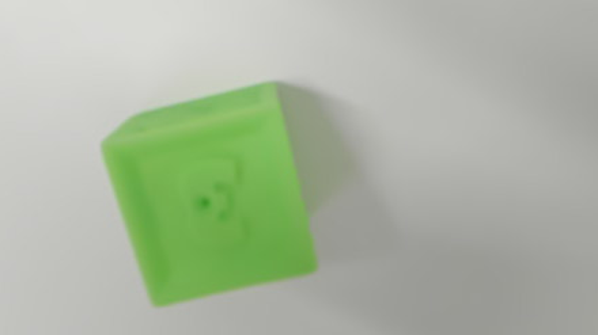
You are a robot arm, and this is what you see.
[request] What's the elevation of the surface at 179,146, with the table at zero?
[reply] About 5.1 cm
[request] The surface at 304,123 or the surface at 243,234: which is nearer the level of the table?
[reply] The surface at 304,123
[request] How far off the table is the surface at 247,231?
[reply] About 5.2 cm
